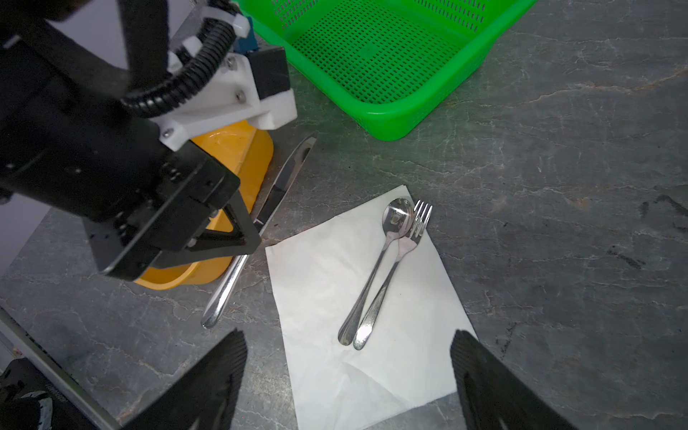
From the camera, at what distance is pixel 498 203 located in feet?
0.897

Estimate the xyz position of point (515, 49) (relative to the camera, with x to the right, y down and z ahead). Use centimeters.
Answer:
(23.6, -20.7, 34.0)

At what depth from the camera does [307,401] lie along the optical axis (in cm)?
24.5

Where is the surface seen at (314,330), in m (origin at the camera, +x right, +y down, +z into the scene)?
(-0.036, 0.128, 0.268)

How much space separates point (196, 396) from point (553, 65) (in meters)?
0.461

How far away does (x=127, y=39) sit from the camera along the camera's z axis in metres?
0.069

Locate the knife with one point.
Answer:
(276, 194)

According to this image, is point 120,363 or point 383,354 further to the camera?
point 120,363

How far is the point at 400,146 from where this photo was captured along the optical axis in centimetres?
32.8

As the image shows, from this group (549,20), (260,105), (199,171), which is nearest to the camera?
(199,171)

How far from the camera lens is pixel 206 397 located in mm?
78

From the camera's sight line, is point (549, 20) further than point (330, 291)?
Yes

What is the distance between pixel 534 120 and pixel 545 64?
0.089 m

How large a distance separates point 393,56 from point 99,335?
0.569m

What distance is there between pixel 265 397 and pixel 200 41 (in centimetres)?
30.3

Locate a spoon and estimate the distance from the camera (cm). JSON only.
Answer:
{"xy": [375, 272], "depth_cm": 27.4}

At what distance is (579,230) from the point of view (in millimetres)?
247

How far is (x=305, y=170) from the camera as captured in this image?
13.71 inches

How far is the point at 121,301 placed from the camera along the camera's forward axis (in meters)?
0.343

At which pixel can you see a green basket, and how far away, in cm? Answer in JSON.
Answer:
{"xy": [391, 55], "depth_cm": 38.0}
